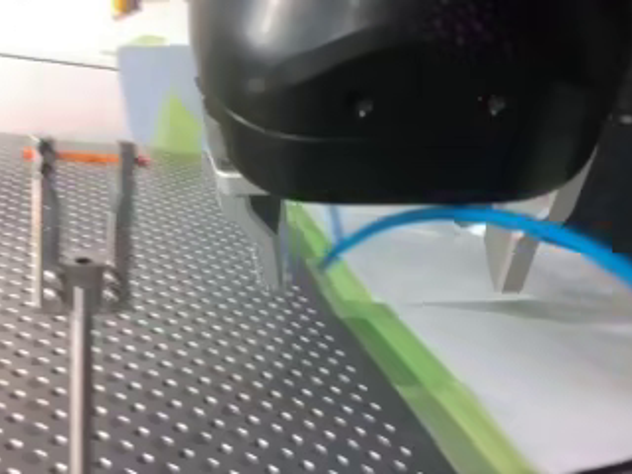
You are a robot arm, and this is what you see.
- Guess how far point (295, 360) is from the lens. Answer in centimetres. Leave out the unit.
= 40.7
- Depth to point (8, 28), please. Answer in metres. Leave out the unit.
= 1.050
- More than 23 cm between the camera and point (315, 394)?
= yes
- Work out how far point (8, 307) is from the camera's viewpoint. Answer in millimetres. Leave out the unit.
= 412
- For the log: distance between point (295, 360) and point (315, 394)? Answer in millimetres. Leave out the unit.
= 37
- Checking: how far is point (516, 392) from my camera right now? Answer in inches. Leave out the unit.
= 16.5
